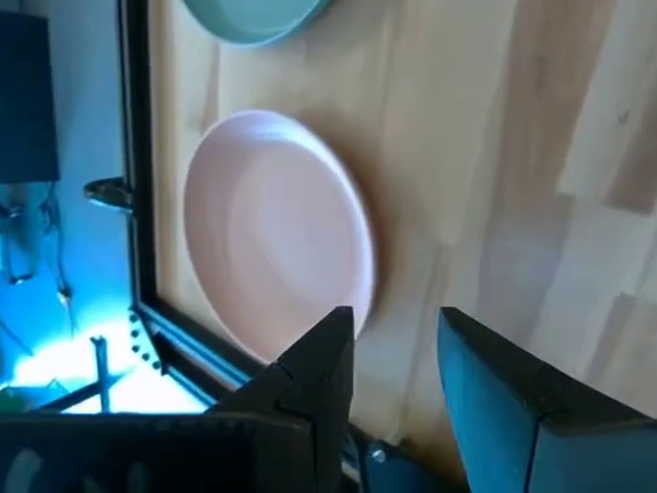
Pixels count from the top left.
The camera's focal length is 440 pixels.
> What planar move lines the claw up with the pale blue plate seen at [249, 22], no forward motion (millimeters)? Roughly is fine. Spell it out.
left by eighty-nine millimetres; up by one hundred millimetres
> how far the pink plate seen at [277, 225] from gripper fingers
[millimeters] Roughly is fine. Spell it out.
two hundred sixty millimetres
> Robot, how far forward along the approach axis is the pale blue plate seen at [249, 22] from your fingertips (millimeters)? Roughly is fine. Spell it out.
two hundred fifty-one millimetres
